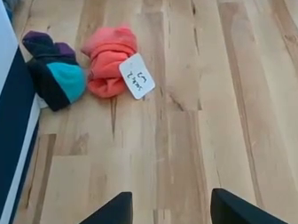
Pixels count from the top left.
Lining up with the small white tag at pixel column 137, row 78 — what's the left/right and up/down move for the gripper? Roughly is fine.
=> Left 26 mm / up 22 mm
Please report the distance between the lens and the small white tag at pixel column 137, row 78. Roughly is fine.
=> 366 mm
